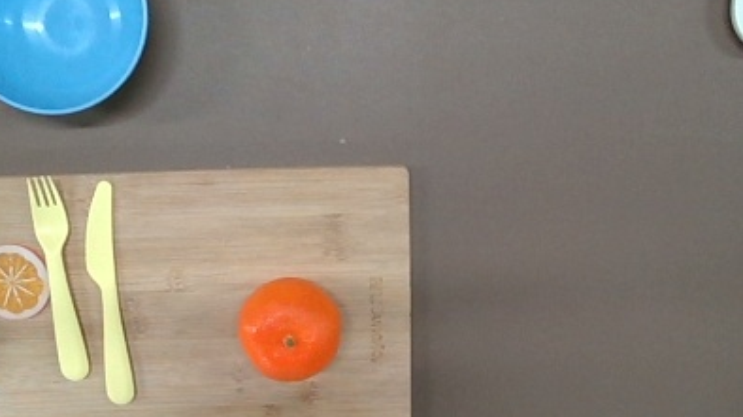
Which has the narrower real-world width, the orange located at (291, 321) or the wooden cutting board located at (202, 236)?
orange
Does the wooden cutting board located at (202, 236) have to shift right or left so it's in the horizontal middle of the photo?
right
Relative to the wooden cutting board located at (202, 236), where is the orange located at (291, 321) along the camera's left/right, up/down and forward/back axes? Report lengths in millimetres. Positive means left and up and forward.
[-70, -60, -45]
